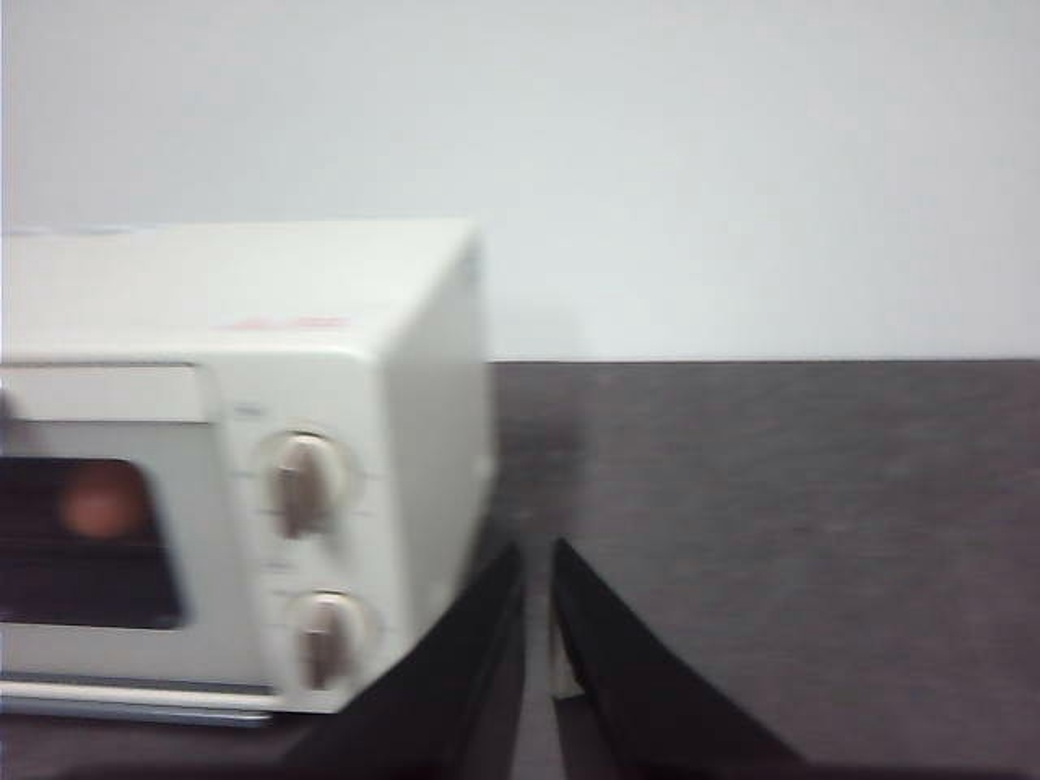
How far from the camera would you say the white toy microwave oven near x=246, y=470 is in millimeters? 280 mm
